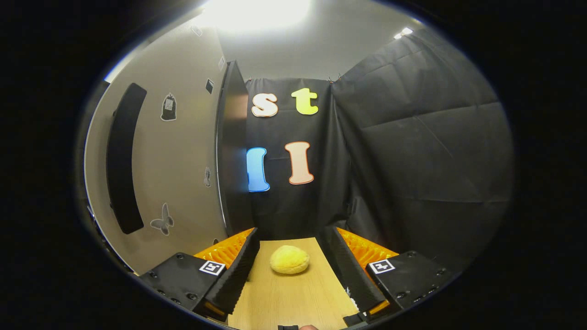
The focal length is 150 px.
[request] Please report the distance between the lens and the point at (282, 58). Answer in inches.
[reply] Roughly 41.8 inches from the viewpoint.
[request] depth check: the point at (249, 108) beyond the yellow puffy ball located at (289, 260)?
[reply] yes
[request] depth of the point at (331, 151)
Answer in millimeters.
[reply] Somewhere near 984 millimeters.
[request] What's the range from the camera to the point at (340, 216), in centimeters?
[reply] It's about 92.5 centimeters away.
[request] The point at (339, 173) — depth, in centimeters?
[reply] It's roughly 95.0 centimeters from the lens.
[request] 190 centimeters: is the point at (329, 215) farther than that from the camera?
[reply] no
